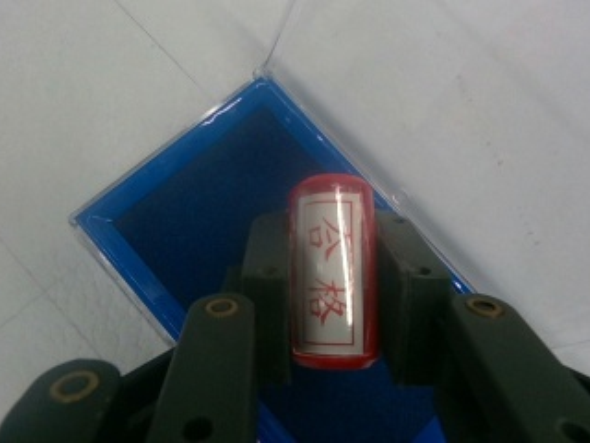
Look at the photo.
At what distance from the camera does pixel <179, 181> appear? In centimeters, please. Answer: I'd estimate 13.5 centimeters.
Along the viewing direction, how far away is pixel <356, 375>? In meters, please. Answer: Estimated at 0.129 meters.
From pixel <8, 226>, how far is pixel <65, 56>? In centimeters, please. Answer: Straight line: 7.0 centimeters.
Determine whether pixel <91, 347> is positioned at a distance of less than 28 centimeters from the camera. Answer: Yes.
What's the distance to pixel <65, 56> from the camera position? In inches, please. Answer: Approximately 6.2 inches.
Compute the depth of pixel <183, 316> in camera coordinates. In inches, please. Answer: The depth is 5.0 inches.
